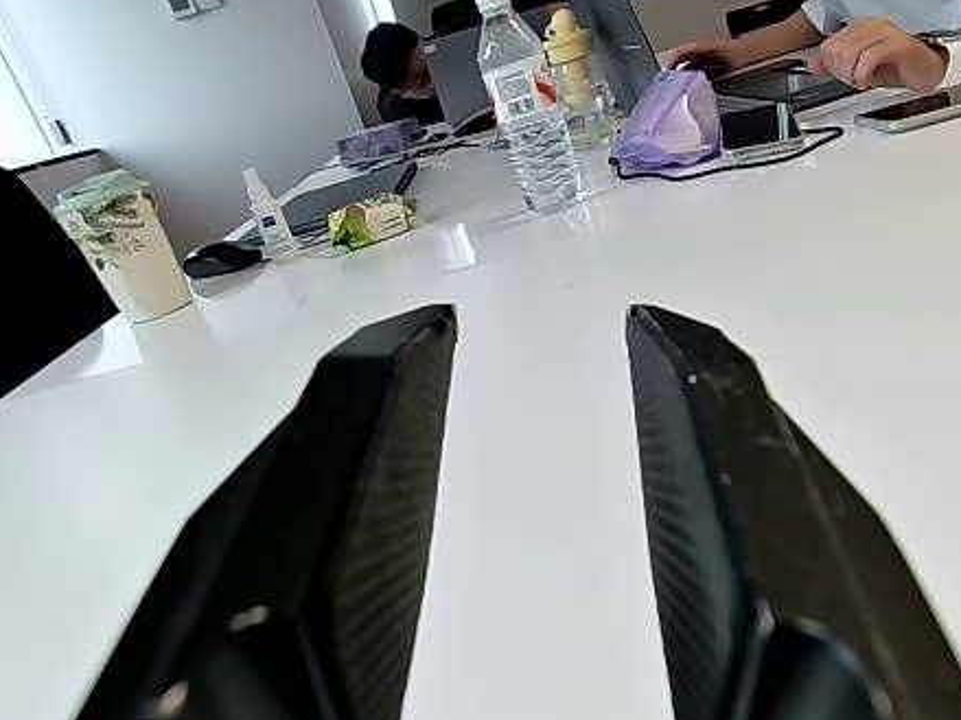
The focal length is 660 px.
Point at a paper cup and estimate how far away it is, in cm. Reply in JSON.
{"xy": [123, 239], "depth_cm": 69.3}
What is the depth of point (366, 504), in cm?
6.0
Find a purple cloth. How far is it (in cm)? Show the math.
Position in the image: (670, 121)
Edges: (622, 124), (718, 118)
Apparent size = √((718 − 622)² + (124 − 118)²) = 96 px
Real size ≈ 11.2 cm
Distance from the camera = focal length × real size / apparent size = 660 × 11.2 / 96 = 77.0 cm
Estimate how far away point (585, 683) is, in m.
0.20
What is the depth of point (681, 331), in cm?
8.1
